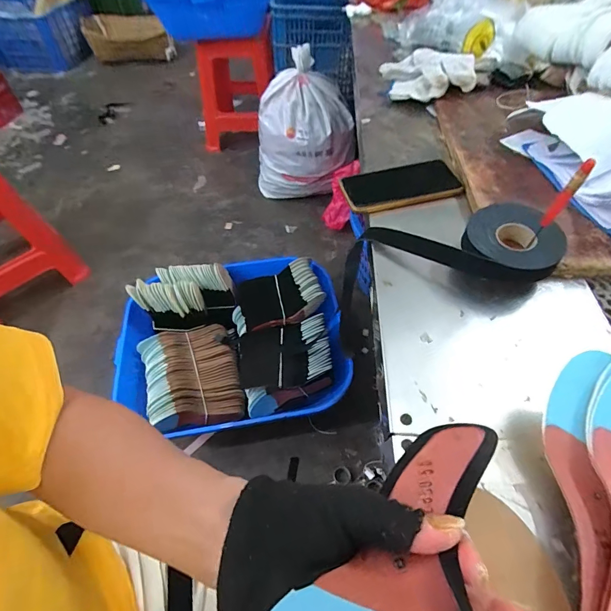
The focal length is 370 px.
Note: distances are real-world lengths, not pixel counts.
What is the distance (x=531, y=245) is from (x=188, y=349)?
0.89 metres

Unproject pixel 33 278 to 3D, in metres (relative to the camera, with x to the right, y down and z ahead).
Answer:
(-0.976, -0.097, 1.334)

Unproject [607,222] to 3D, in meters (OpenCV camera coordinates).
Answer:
(0.346, -0.095, 0.426)

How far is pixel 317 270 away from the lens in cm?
111.0

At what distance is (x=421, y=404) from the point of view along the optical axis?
1.123 feet

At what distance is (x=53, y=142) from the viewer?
77.20 inches

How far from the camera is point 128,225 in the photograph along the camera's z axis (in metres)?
1.58

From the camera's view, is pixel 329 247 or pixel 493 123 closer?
pixel 493 123

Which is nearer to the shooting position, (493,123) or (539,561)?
(539,561)

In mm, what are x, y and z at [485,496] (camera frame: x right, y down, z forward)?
(141, 150, 292)

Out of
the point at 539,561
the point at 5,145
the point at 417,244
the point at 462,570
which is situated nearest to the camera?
the point at 462,570

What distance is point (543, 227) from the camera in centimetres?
39.2

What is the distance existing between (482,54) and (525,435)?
67.7 cm

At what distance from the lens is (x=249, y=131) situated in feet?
6.05

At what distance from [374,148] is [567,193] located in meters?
0.32

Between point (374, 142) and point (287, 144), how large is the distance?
0.86 meters

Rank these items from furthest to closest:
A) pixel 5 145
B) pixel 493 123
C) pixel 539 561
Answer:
1. pixel 5 145
2. pixel 493 123
3. pixel 539 561

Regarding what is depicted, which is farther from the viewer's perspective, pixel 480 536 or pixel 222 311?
pixel 222 311

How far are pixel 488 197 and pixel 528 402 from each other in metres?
0.27

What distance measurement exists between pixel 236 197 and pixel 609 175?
4.645ft

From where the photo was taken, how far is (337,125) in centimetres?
131.4

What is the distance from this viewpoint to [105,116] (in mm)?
2138

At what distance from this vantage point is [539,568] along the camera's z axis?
0.870ft
